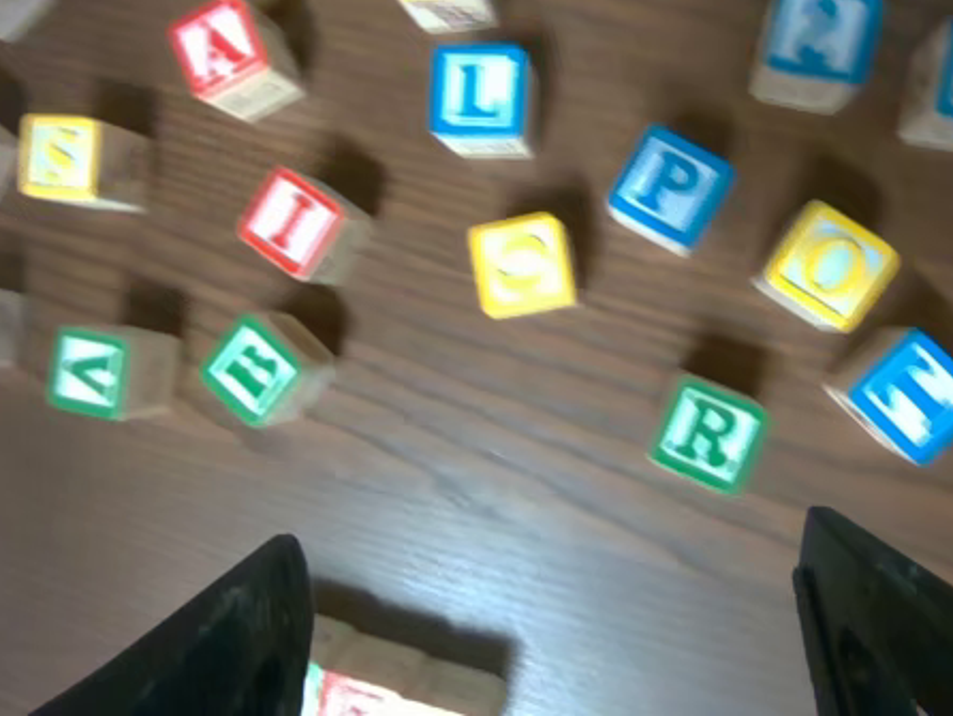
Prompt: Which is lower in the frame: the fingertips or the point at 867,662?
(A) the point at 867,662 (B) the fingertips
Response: (A)

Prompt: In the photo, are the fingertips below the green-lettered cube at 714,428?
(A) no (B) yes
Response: (B)

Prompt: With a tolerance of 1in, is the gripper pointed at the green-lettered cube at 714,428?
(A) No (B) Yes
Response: (A)

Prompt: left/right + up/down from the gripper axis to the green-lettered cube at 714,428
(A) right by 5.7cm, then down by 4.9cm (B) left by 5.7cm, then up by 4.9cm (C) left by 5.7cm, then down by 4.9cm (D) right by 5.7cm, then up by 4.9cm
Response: (A)

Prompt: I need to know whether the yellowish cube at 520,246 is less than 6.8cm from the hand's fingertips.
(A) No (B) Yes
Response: (A)

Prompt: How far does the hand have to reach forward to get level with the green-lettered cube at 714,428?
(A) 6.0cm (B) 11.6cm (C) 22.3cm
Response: (B)

